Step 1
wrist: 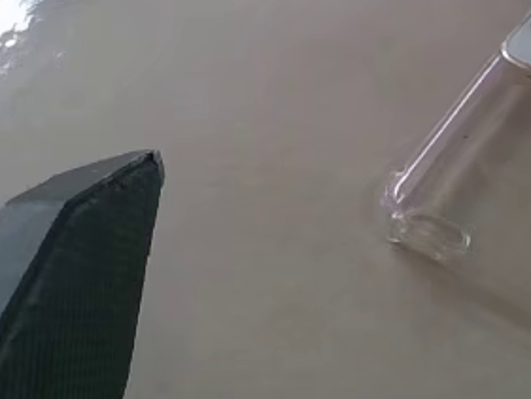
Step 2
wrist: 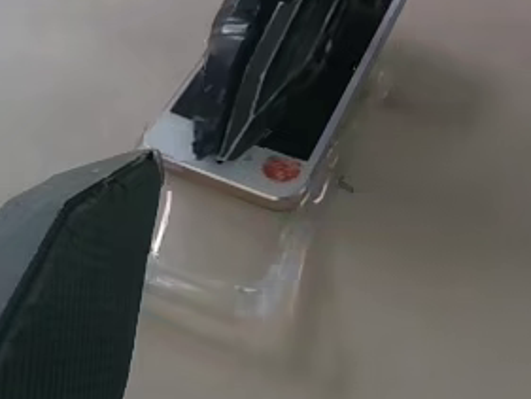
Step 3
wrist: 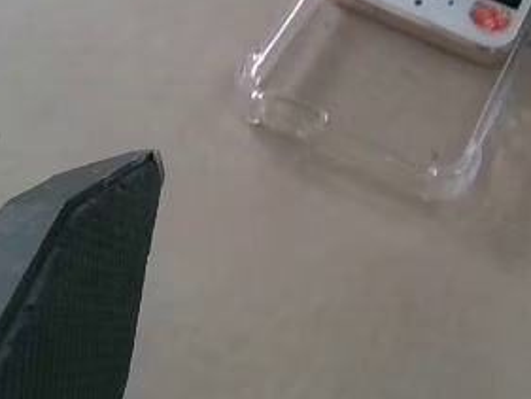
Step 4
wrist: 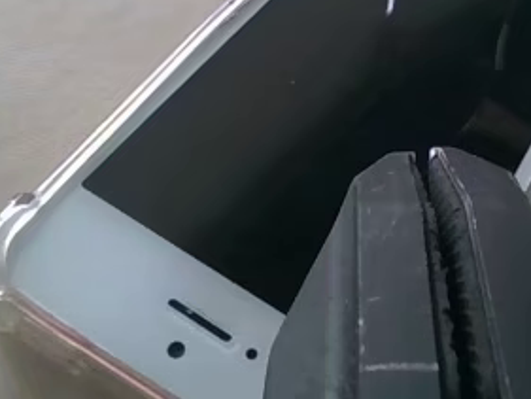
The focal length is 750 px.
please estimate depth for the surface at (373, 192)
around 8.3 cm
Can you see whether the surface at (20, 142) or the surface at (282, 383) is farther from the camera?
the surface at (20, 142)
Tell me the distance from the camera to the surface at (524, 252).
around 6.7 cm
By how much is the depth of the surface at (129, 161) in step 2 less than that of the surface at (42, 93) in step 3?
7.8 cm
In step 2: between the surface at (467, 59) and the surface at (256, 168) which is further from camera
the surface at (467, 59)
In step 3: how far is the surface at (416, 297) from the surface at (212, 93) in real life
around 6.8 cm
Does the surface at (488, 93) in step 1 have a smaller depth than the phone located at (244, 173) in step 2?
yes
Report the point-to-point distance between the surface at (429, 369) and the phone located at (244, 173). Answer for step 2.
around 8.1 cm
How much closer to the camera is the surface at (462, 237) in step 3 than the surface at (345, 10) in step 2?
5.5 cm
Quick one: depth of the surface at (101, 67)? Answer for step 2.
around 25.7 cm
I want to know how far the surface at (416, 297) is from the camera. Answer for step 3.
around 15.3 cm
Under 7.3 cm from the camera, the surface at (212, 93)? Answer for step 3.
no
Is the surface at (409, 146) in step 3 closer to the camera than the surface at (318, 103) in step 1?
yes
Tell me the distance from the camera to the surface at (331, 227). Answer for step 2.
around 22.4 cm
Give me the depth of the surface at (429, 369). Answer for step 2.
around 19.6 cm
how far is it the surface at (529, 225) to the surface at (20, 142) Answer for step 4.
around 8.4 cm
